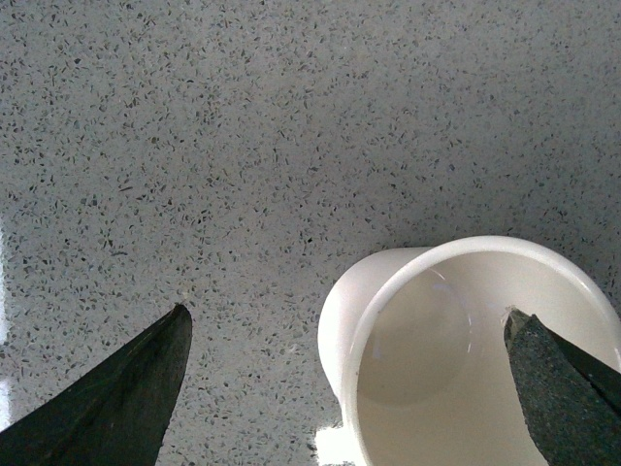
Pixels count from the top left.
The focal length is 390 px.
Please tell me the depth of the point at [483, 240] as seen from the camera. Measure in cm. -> ~11.1 centimeters.
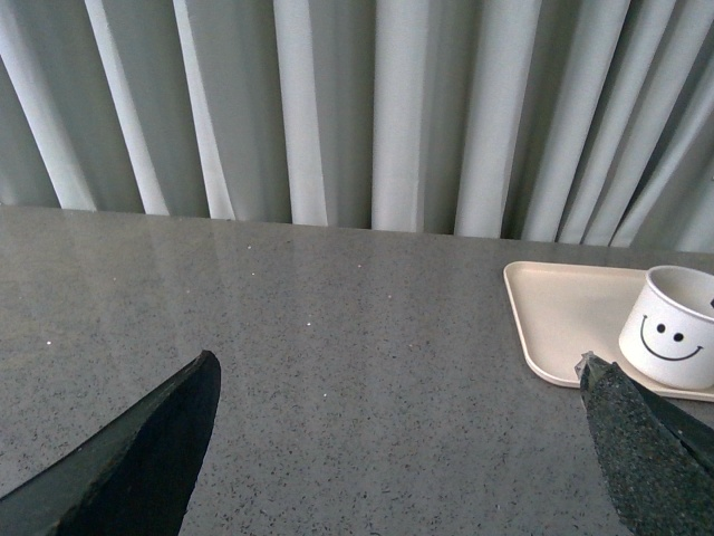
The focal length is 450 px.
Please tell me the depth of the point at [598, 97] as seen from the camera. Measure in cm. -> ~55.8 centimeters.
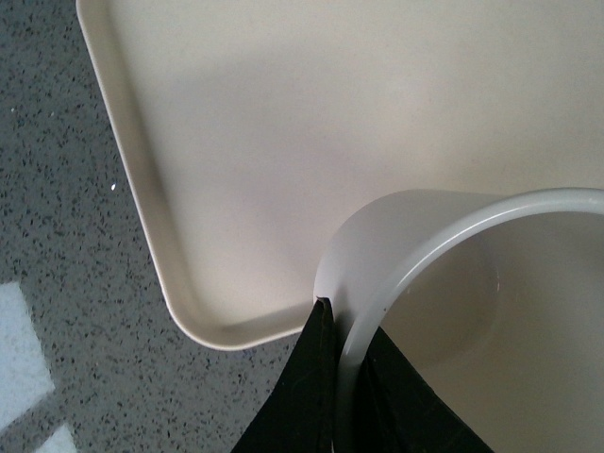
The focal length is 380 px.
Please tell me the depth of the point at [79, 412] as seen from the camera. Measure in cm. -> ~19.8 centimeters.
